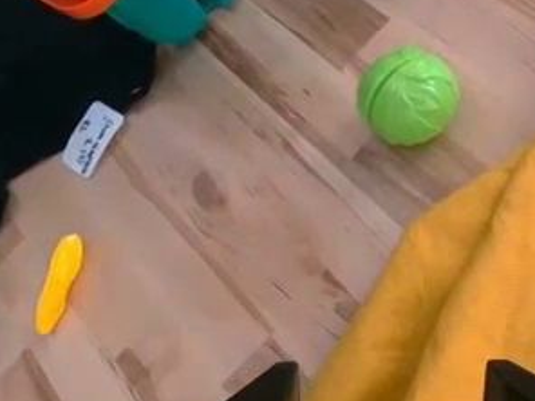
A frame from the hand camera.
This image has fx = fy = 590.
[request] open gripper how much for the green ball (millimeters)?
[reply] That'd be about 48 millimeters.
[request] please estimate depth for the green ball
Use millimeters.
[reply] 290 millimeters.
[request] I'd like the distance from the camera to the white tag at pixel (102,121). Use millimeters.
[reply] I'd estimate 405 millimeters.
